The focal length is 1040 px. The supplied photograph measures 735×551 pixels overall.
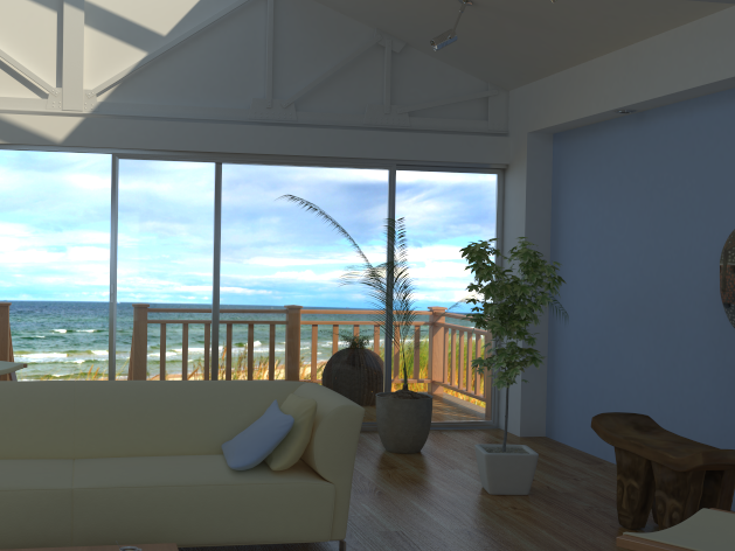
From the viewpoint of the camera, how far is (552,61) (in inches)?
272

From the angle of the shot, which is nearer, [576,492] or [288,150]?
[576,492]

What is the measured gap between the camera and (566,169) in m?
7.40

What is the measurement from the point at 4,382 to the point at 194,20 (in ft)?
11.3

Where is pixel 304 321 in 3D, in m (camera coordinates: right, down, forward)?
(-0.46, 0.34, 7.52)

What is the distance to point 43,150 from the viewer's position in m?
6.97

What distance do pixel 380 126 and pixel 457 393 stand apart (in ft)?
6.87

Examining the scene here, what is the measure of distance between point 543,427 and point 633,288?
5.19 feet

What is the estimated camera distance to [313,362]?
7.54 metres

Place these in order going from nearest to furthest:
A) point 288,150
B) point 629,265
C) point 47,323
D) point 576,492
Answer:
point 576,492 < point 629,265 < point 288,150 < point 47,323

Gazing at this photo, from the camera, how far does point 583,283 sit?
711 cm

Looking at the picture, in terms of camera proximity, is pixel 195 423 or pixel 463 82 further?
pixel 463 82

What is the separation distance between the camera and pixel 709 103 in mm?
5759

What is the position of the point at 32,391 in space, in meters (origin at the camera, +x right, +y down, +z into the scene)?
(-1.56, 0.54, 4.74)

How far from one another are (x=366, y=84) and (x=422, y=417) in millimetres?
2512

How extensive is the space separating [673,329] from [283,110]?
310cm

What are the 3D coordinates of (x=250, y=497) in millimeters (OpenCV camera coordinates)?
(-483, 920, 4254)

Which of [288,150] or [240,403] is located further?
[288,150]

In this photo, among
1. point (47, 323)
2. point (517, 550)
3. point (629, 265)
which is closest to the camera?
point (517, 550)

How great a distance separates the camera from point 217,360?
290 inches

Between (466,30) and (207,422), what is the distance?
3.43 m

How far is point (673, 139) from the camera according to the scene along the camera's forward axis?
6091 millimetres

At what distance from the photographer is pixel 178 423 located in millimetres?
4819
